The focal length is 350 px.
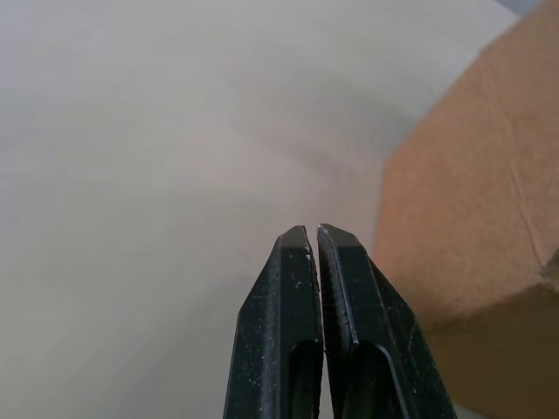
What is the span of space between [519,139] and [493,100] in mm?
24

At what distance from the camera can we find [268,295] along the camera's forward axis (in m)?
0.068

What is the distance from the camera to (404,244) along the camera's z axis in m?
0.112

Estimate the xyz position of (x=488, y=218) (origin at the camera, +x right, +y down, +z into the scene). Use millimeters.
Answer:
(49, 2, 79)

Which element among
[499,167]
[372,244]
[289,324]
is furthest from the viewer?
[372,244]

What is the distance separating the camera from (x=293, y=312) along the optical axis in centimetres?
6.1

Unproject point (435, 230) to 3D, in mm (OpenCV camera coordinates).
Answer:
(45, 6, 99)

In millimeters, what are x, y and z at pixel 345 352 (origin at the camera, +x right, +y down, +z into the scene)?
(12, 25, 61)

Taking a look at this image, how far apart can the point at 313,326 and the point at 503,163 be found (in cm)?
6.4

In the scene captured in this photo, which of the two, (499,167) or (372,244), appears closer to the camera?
(499,167)

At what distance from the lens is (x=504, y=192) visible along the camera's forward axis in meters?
0.079

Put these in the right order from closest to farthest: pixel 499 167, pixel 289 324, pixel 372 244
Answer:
pixel 289 324 → pixel 499 167 → pixel 372 244

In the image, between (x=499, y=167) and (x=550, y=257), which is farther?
(x=499, y=167)

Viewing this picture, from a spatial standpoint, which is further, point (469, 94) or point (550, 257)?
point (469, 94)

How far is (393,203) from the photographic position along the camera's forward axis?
0.130 meters

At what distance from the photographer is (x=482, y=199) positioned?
0.279 ft

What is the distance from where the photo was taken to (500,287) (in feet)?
0.223

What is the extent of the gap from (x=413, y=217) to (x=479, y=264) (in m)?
0.039

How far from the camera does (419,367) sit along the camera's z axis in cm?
5.6

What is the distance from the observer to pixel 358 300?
0.064 meters

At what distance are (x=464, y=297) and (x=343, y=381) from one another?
0.035 metres

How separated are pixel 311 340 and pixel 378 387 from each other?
0.047 feet
